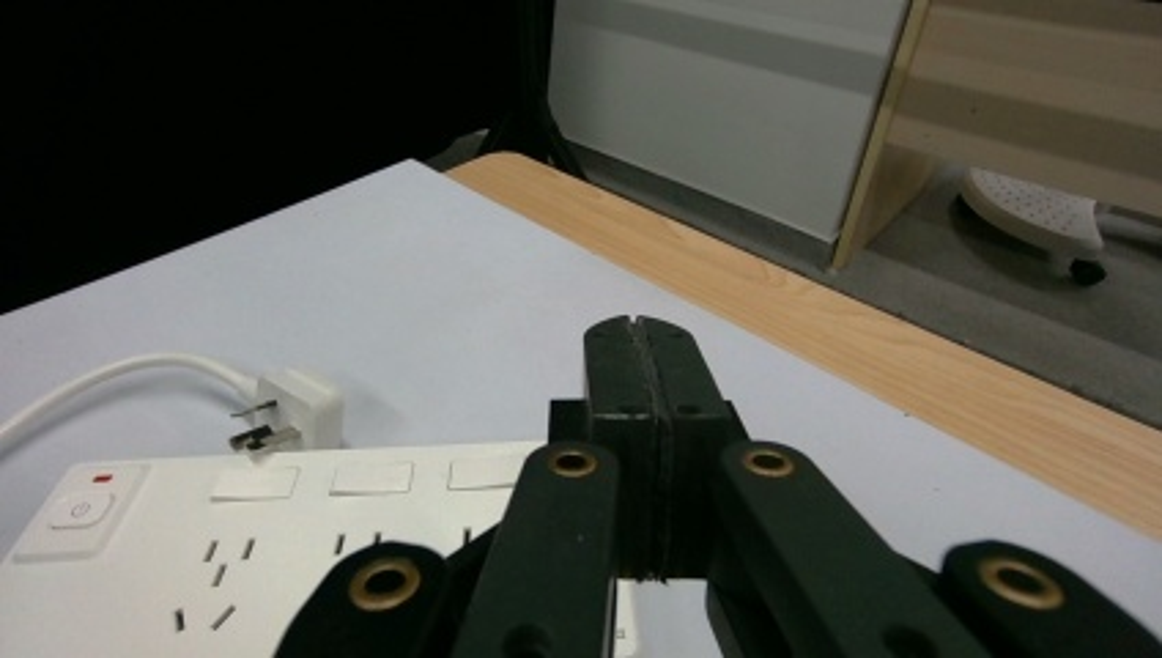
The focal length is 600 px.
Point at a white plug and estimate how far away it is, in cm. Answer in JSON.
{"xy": [297, 409], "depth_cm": 24.3}
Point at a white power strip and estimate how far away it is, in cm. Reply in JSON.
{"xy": [171, 557], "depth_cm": 20.1}
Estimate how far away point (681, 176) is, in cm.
153.1
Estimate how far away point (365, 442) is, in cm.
27.0
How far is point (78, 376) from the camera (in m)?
0.280
